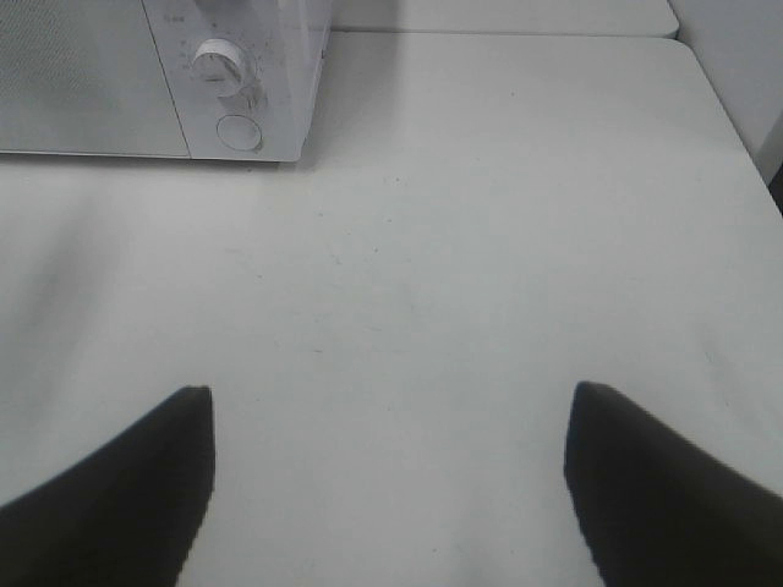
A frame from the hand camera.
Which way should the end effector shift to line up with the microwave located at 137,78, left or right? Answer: To center on the microwave located at 137,78, the arm must translate left.
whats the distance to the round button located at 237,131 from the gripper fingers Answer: The distance separating the round button located at 237,131 from the fingertips is 421 mm.
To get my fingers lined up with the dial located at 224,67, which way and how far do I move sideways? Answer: Measured sideways from the fingers, the position of the dial located at 224,67 is 110 mm to the left.
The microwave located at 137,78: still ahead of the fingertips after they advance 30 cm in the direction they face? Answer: yes
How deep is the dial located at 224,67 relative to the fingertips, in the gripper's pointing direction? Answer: Moving straight along its axis, the tool tip reaches the level of the dial located at 224,67 after 357 mm.
